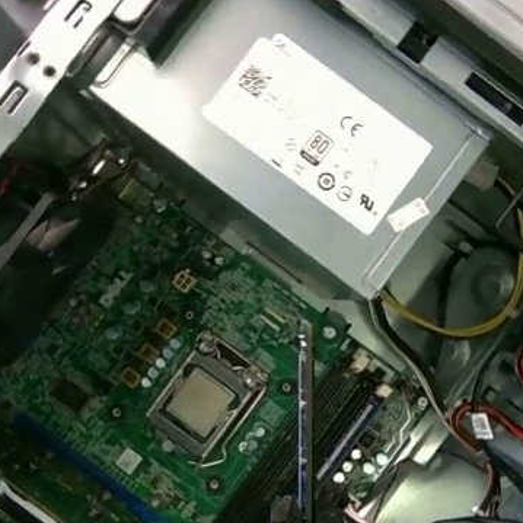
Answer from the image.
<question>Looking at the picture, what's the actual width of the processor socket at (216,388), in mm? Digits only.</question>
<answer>49</answer>
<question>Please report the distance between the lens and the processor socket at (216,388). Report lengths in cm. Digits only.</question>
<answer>35.2</answer>
